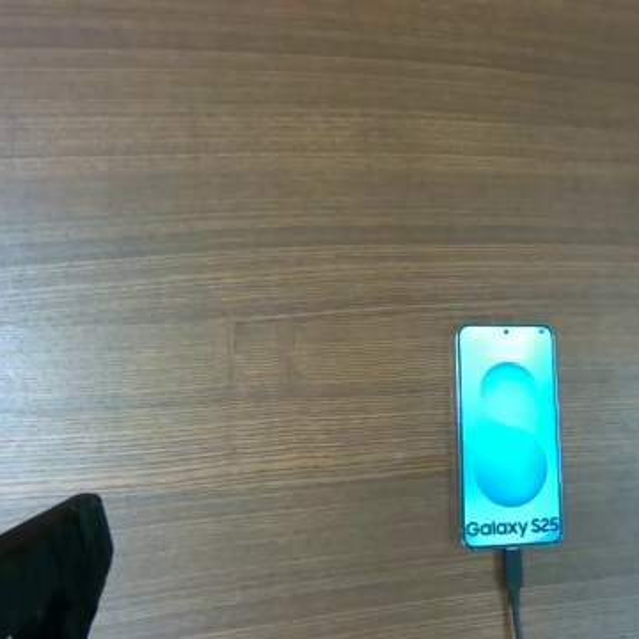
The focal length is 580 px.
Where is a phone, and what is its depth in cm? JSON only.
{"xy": [508, 437], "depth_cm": 38.4}
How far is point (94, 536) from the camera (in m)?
0.09
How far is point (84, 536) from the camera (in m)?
0.09
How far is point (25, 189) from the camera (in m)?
0.35
